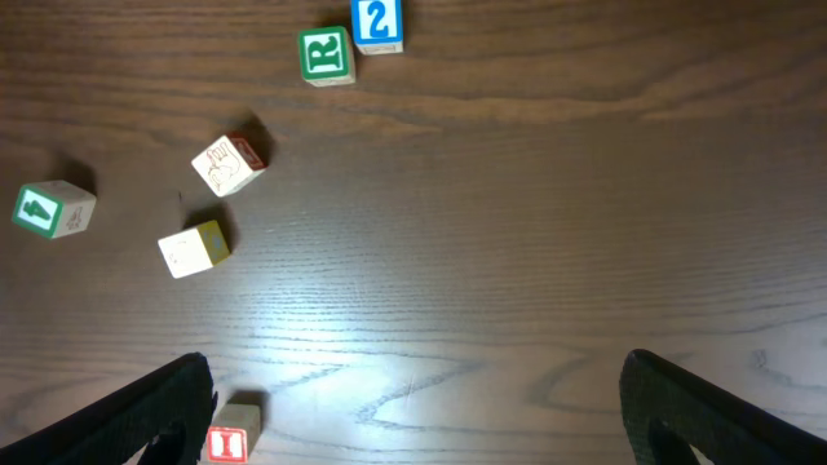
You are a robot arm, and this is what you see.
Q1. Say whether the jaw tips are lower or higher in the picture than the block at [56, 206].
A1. In the picture, the jaw tips appear lower than the block at [56, 206].

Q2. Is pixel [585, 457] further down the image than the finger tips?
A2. Yes.

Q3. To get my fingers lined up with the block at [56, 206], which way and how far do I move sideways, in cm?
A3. Maybe 24.1 centimetres left.

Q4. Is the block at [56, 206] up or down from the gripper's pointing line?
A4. Go down.

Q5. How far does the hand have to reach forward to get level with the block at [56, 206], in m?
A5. It's 0.189 metres.

